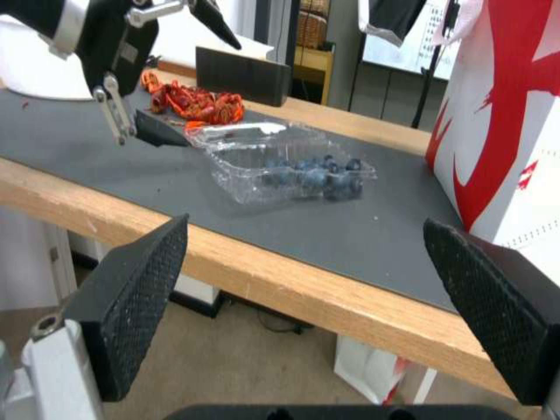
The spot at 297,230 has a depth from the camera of 29.0 centimetres.
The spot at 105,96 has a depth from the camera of 26.2 centimetres.
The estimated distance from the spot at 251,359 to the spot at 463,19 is 103.6 centimetres.
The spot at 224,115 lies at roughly 49.3 centimetres from the camera.
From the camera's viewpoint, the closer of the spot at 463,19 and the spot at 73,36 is the spot at 73,36.
